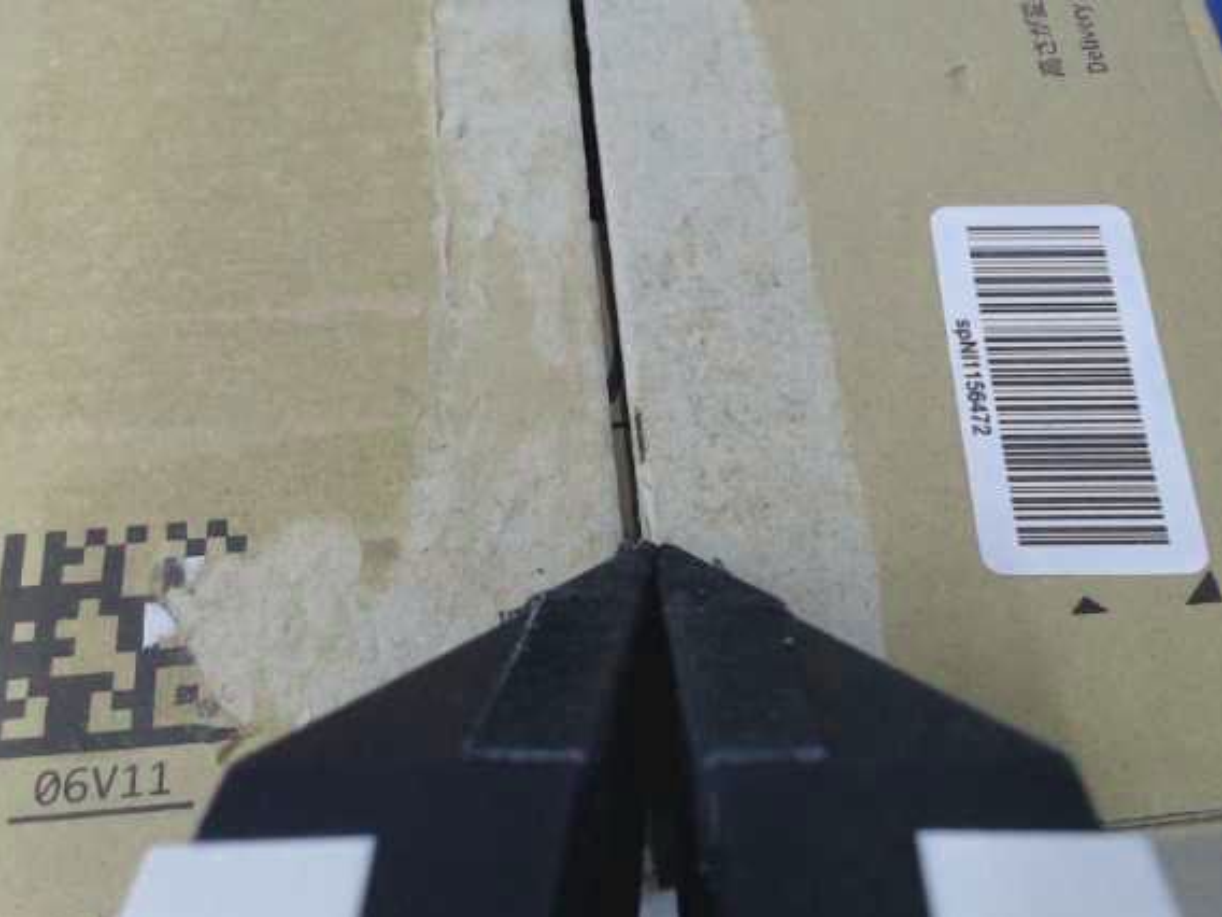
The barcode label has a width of 2.9cm.
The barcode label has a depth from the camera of 18.2cm.
